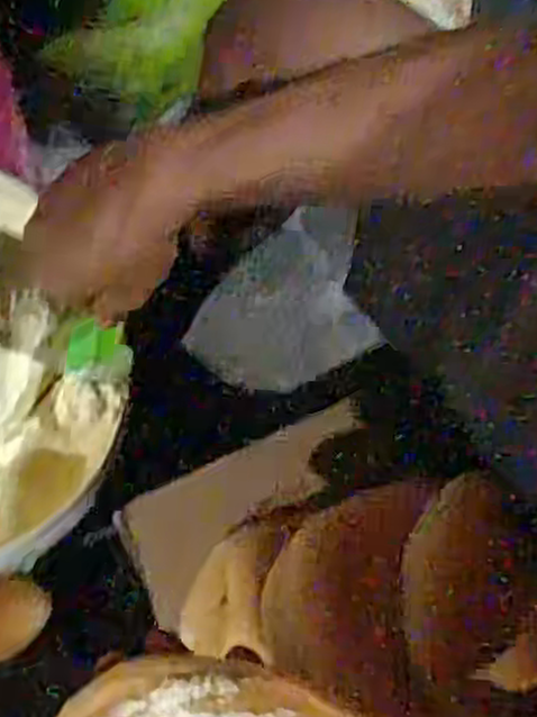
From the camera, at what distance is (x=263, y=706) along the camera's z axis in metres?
0.348

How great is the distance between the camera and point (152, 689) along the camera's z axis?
1.109 feet

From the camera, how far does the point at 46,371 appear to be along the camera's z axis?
0.593m

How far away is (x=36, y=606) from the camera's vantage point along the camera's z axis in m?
0.595

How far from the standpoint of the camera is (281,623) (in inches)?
18.50

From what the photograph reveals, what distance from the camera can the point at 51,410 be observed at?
610mm
